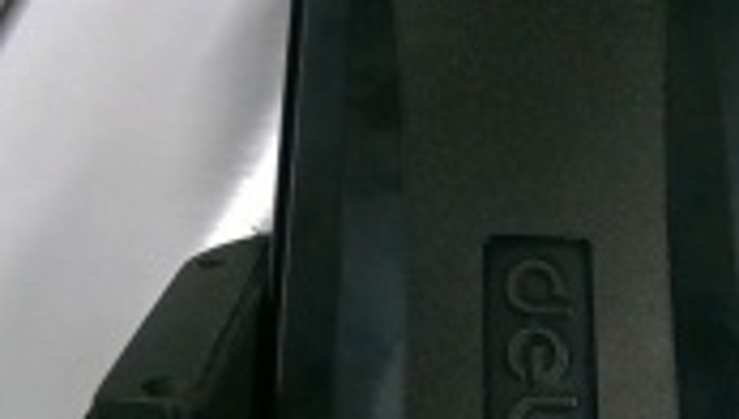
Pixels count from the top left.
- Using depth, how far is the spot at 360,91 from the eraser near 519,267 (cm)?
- About 2.2 centimeters.
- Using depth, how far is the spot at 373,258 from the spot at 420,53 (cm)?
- About 2.0 centimeters.
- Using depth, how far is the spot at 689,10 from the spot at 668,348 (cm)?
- About 3.3 centimeters.
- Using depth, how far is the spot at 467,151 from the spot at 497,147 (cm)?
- About 0.3 centimeters.
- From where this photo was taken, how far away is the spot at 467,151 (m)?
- About 0.083 meters.
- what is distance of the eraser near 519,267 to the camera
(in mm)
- About 79 millimeters.
